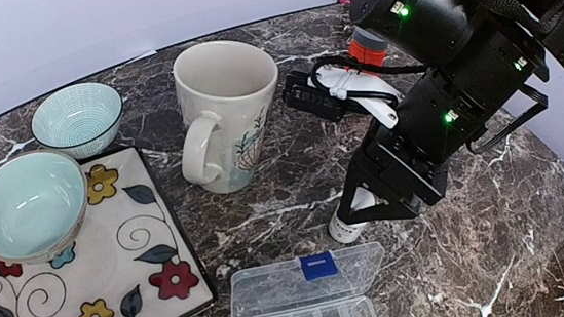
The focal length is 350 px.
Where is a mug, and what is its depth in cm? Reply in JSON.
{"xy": [227, 113], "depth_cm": 28.0}
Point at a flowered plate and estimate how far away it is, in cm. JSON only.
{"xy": [126, 264], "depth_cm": 31.0}
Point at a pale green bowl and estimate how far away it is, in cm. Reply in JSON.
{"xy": [30, 206], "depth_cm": 30.6}
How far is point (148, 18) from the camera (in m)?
0.534
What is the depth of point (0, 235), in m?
0.266
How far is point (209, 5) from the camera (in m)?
0.586
